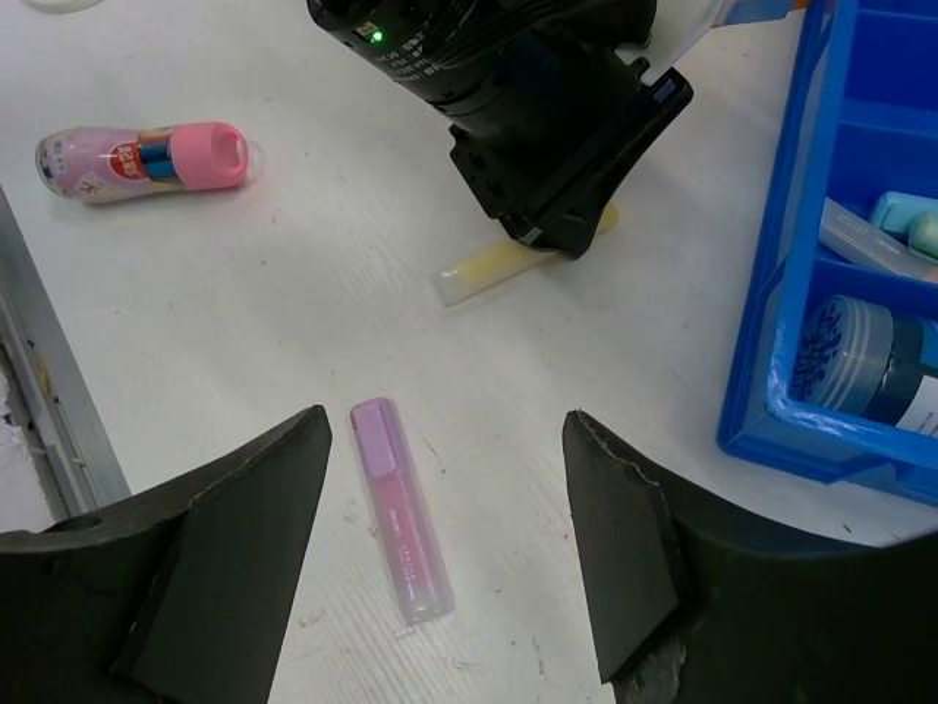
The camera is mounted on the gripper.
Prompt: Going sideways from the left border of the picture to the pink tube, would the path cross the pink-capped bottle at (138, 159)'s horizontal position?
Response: yes

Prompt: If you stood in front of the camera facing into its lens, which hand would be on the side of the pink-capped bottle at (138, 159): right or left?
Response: right

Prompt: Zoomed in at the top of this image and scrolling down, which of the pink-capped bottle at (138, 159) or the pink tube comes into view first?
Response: the pink-capped bottle

